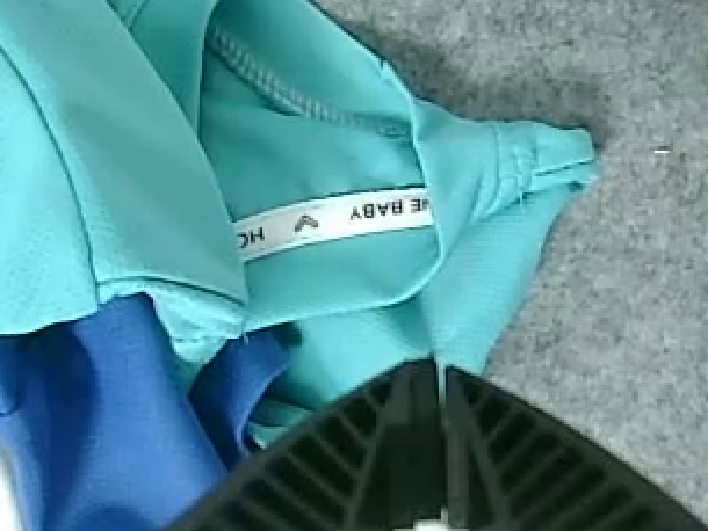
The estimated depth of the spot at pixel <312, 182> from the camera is 24.4 cm.
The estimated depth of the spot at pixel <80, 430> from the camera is 22.0 cm.
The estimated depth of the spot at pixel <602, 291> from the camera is 25.5 cm.
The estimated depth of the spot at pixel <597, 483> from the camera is 10.4 cm.
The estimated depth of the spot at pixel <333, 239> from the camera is 23.9 cm.
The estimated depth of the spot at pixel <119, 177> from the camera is 19.8 cm.
